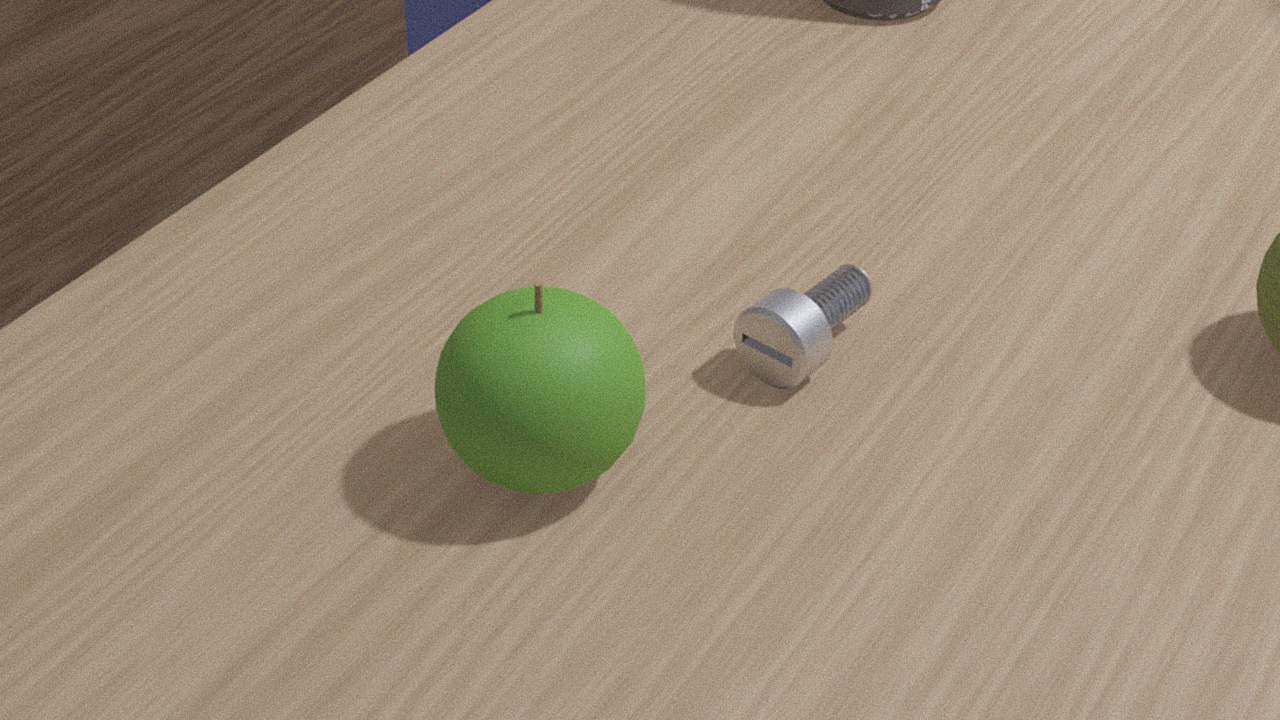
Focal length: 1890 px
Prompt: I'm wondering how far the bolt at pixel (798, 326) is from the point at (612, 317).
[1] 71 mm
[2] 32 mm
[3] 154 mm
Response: [1] 71 mm

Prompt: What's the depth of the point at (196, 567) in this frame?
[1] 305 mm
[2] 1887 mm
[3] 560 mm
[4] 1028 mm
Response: [3] 560 mm

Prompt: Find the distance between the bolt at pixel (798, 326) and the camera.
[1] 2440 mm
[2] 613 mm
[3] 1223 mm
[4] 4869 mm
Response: [2] 613 mm

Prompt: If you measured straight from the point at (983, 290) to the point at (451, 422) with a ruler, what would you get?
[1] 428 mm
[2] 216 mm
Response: [2] 216 mm

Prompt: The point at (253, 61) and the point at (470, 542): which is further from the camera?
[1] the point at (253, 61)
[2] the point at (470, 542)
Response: [1] the point at (253, 61)

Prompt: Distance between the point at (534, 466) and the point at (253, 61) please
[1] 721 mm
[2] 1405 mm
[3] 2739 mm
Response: [1] 721 mm

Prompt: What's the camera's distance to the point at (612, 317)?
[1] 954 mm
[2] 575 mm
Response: [2] 575 mm

